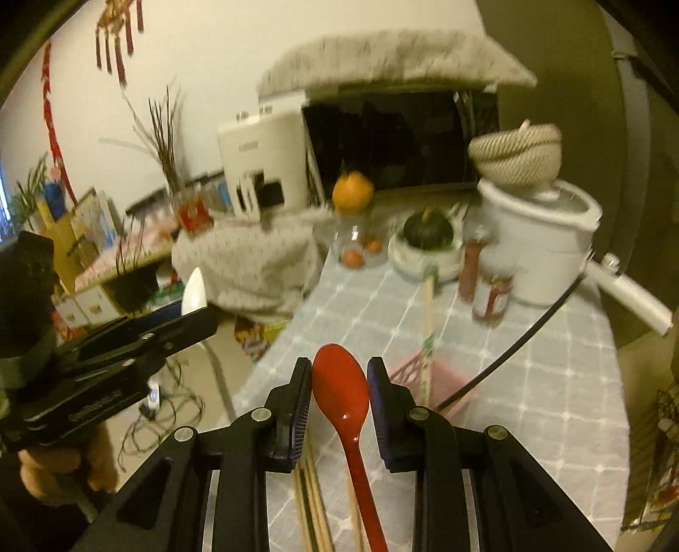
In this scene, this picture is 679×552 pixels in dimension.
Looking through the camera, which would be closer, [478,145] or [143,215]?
[478,145]

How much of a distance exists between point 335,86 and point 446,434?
55.8 cm

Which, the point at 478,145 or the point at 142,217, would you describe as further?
the point at 142,217

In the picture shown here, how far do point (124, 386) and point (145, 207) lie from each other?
112.9cm

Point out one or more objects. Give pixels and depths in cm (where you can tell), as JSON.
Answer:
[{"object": "table", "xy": [531, 408], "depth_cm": 24.7}, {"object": "chopsticks", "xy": [312, 505], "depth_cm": 22.0}, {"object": "red spoon", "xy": [340, 391], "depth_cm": 11.0}, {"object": "chopstick", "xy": [427, 323]}]

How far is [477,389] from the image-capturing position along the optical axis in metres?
0.294

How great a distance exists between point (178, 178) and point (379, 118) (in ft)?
2.431

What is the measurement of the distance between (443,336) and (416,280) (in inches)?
5.17

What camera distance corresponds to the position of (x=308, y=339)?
0.425m

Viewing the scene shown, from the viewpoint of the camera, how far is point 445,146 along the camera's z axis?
0.463m

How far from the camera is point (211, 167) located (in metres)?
0.782

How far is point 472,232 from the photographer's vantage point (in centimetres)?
33.8

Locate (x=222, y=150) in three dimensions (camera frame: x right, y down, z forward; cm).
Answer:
(-30.7, -38.4, 54.8)

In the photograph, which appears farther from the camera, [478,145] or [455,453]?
[478,145]

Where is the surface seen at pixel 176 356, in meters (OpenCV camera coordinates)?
(-0.680, 0.240, 0.908)

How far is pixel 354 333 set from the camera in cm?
41.4

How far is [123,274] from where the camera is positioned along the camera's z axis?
2.434 feet

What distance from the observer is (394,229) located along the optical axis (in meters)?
0.555
